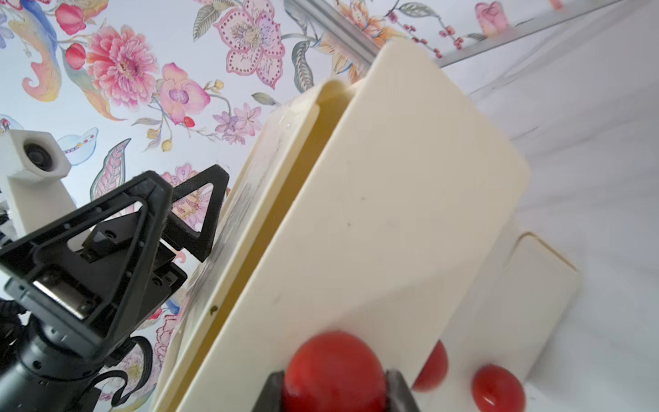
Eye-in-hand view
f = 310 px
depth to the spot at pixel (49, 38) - 54.6 centimetres
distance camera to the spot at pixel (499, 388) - 17.9 centimetres
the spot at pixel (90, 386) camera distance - 21.4 centimetres
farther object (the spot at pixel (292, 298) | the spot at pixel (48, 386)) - the spot at pixel (48, 386)
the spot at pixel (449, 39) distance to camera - 54.2 centimetres
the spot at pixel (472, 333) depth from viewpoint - 18.4 centimetres
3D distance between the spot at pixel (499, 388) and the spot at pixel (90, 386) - 27.4 centimetres
